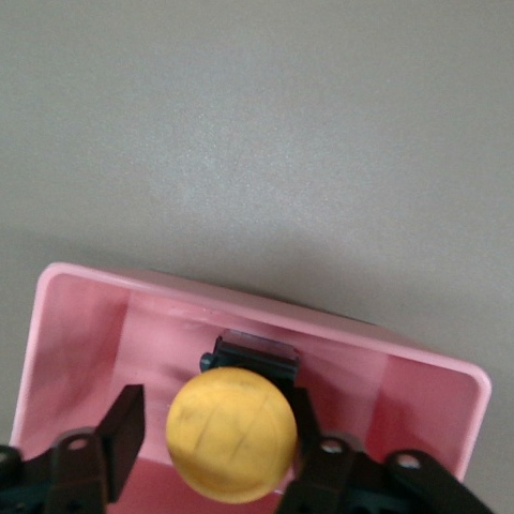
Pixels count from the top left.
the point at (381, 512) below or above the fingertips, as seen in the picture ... below
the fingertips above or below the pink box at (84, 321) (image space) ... below
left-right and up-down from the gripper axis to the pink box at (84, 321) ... 5 cm left / 4 cm up
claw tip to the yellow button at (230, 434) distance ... 5 cm
